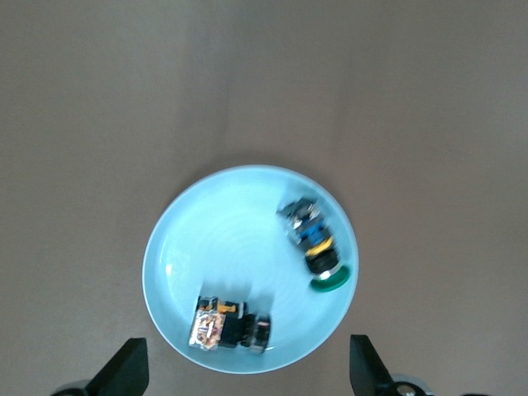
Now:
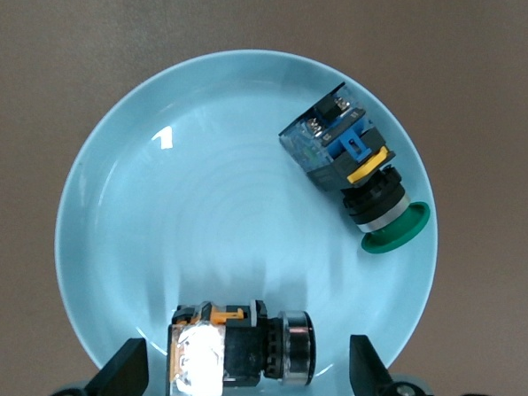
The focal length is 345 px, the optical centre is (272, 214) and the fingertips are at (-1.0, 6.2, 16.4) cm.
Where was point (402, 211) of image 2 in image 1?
[335, 271]
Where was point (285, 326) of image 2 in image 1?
[256, 320]
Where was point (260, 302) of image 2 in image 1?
[245, 304]
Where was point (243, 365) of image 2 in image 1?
[230, 337]
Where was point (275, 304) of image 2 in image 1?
[253, 305]
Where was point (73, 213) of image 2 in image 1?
[154, 243]
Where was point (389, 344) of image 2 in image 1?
[314, 339]
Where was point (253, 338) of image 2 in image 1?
[238, 324]
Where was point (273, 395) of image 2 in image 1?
[242, 355]
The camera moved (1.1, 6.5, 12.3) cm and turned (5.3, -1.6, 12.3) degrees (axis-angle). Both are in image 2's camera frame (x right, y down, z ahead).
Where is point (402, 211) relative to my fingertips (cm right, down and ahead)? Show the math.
Match in image 1: (335, 271)
Lens distortion: small
With the camera's turn undone = (335, 271) rotated by (-5.3, 1.6, -12.3) degrees = (361, 288)
Disparity in y = 288 - 211 = 77 px
Pixels from centre = 288 - 214 = 74 px
Depth = (focal length * move down - pixels from centre * move ahead) / disparity = (345 * 6.5 - 74 * 12.3) / 77 = (2242.5 - 910.2) / 77 = 1332.3 / 77 = 17.3 cm
Right of the camera = (x - centre x) * depth / focal length = (402 - 272) * 17.3 / 345 = 6.5 cm
Down from the camera = (y - centre y) * depth / focal length = (211 - 214) * 17.3 / 345 = -0.2 cm
Offset = (right, down, depth) - fingertips = (6.5, -0.2, 17.3) - (-1.0, 6.2, 16.4) = (7.5, -6.4, 0.9) cm
Between the fingers? no
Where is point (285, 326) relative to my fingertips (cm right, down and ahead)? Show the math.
Match in image 1: (256, 320)
Lens distortion: small
With the camera's turn undone = (256, 320) rotated by (-5.3, 1.6, -12.3) degrees = (292, 356)
Disparity in y = 356 - 326 = 30 px
Pixels from centre = 356 - 214 = 142 px
Depth = (focal length * move down - pixels from centre * move ahead) / disparity = (345 * 6.5 - 142 * 12.3) / 30 = (2242.5 - 1746.6) / 30 = 495.9 / 30 = 16.5 cm
Right of the camera = (x - centre x) * depth / focal length = (285 - 272) * 16.5 / 345 = 0.6 cm
Down from the camera = (y - centre y) * depth / focal length = (326 - 214) * 16.5 / 345 = 5.4 cm
Offset = (right, down, depth) - fingertips = (0.6, 5.4, 16.5) - (-1.0, 6.2, 16.4) = (1.6, -0.8, 0.1) cm
Between the fingers? yes
